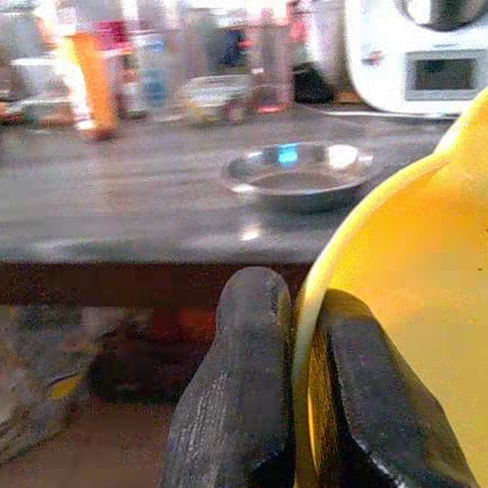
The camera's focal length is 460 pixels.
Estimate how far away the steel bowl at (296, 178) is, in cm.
43.5
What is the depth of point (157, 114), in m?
0.81
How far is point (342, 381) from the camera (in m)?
0.07
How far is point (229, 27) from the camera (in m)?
0.88
